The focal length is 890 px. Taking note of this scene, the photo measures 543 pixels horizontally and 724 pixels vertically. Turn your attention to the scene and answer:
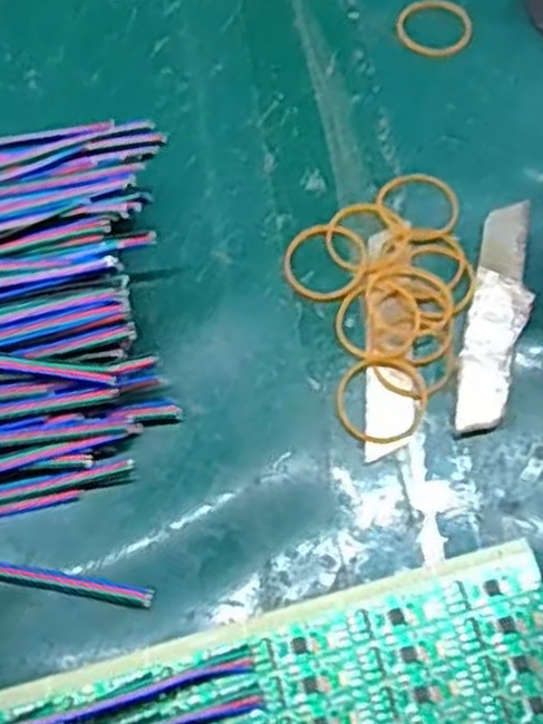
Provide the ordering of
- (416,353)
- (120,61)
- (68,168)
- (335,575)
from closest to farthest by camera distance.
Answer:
(335,575) → (416,353) → (68,168) → (120,61)

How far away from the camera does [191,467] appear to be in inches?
12.78

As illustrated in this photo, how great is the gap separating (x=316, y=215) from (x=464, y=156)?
2.73 inches

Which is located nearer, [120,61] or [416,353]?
[416,353]

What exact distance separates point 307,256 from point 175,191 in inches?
2.58

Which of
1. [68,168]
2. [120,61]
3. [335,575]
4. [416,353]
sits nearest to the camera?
[335,575]

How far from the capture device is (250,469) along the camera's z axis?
1.059ft

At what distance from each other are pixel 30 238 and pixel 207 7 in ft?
0.511

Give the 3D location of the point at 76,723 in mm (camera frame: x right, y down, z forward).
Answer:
(-62, 114, 288)

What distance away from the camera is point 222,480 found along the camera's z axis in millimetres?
322

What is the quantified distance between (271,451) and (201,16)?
21.8 centimetres

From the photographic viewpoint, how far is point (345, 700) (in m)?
0.286

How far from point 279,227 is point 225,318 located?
0.046 meters

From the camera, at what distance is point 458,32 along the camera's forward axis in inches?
15.66

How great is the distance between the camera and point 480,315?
337 mm

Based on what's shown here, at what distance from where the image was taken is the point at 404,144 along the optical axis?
0.376 m

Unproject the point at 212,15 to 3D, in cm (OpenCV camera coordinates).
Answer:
(-2.8, -16.5, 41.1)

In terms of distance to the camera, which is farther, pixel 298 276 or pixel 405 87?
pixel 405 87

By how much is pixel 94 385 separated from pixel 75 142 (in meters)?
0.122

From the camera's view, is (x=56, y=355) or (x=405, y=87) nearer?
(x=56, y=355)

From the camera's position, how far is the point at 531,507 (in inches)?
12.34

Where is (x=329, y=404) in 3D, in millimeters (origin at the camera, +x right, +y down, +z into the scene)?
(22, 16, 331)

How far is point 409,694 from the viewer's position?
285 mm
